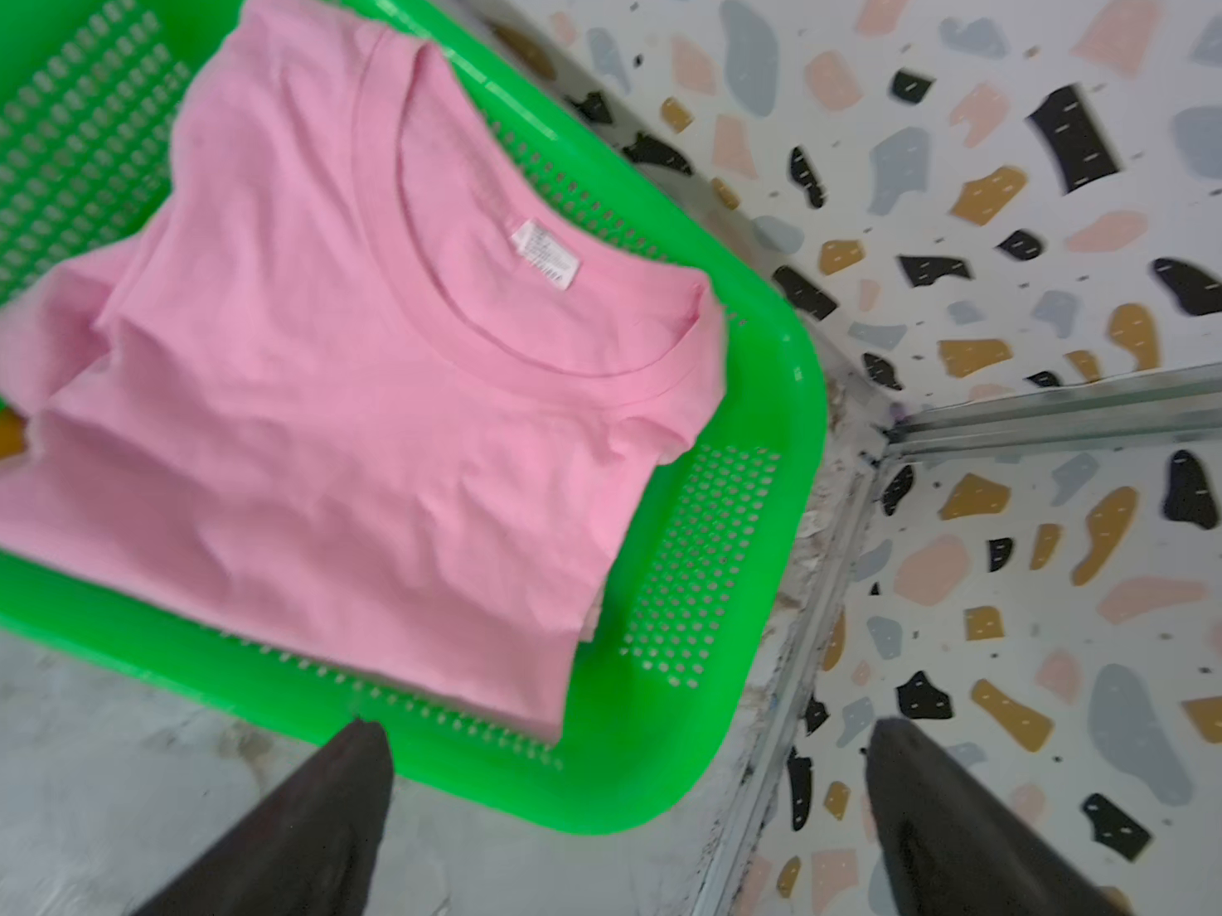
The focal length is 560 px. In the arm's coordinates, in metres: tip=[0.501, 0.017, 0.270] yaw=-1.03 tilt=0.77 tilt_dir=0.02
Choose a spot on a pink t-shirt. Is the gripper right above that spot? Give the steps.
Pink t-shirt: pixel (332, 383)
Going straight down, the gripper lands at: (467, 621)
Gap right in the picture ~ -0.063 m
Gap up in the picture ~ 0.096 m
Picture right, in the arm's axes = (cos(yaw), sin(yaw)) = (cos(-1.03), sin(-1.03)) = (0.515, -0.857)
Picture up, in the arm's axes = (-sin(yaw), cos(yaw)) = (0.857, 0.515)
Move = gap right * picture right + gap up * picture up = -0.063 * (0.515, -0.857) + 0.096 * (0.857, 0.515) = (0.050, 0.103) m
New position = tip + move = (0.501, 0.017) + (0.050, 0.103) = (0.551, 0.120) m
Distance to move = sqrt(0.050**2 + 0.103**2) = 0.114 m
Lined up (within 0.02 m)? 0.114 >= 0.02, so no
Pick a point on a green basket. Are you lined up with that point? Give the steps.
Green basket: pixel (666, 763)
Going straight down, the gripper lands at: (467, 621)
Gap right in the picture ~ 0.091 m
Gap up in the picture ~ -0.062 m
Picture right, in the arm's axes = (cos(yaw), sin(yaw)) = (cos(-1.03), sin(-1.03)) = (0.515, -0.857)
Picture up, in the arm's axes = (-sin(yaw), cos(yaw)) = (0.857, 0.515)
Move = gap right * picture right + gap up * picture up = 0.091 * (0.515, -0.857) + (-0.062) * (0.857, 0.515) = (-0.006, -0.110) m
New position = tip + move = (0.501, 0.017) + (-0.006, -0.110) = (0.495, -0.093) m
Distance to move = sqrt((-0.006)**2 + (-0.110)**2) = 0.110 m
Lined up (within 0.02 m)? 0.110 >= 0.02, so no
